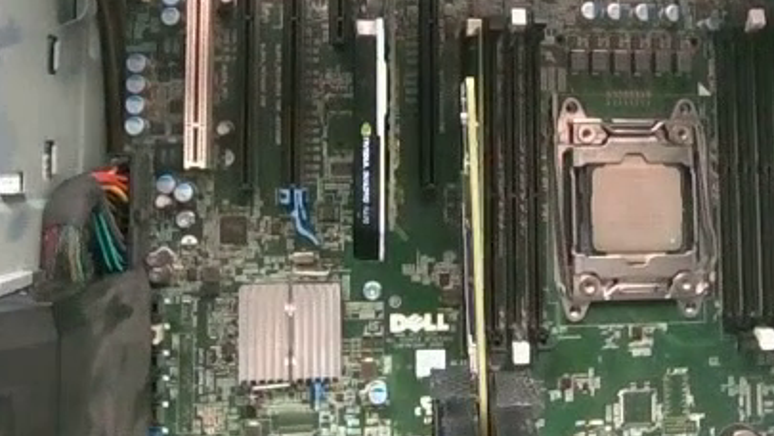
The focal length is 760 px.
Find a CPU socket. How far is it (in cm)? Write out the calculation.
Position in the image: (633, 238)
Endpoints: (628, 120), (637, 299)
Span in pixels = √((637 - 628)² + (299 - 120)²) = 179 px
Physical span ≈ 8.3 cm
Depth = focal length × physical span / span in pixels = 760 × 8.3 / 179 = 35.2 cm
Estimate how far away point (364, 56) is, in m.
0.278
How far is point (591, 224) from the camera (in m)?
0.347
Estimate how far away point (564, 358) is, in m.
0.348
